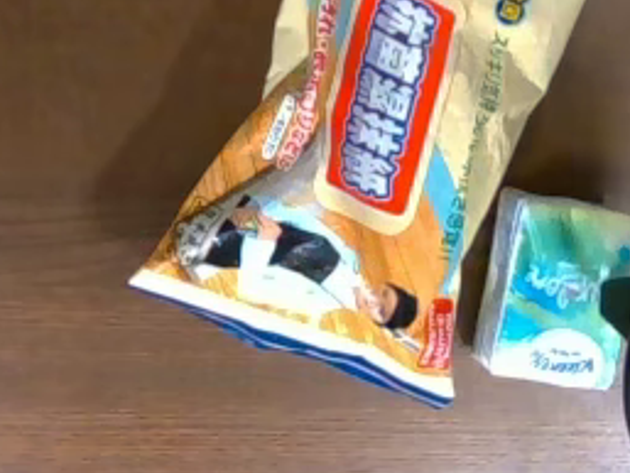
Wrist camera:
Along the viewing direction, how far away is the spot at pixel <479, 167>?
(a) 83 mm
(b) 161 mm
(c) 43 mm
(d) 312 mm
d
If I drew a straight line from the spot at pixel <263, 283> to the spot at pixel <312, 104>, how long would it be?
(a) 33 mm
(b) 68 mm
b
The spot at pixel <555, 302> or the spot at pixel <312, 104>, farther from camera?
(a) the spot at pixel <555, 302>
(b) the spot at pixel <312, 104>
a
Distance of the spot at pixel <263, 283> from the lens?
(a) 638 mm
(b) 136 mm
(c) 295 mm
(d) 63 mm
c
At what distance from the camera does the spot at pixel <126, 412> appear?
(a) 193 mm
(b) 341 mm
b
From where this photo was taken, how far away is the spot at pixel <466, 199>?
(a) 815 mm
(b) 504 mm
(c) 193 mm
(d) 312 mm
d
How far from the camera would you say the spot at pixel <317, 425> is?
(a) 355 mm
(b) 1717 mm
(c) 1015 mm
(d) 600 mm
a
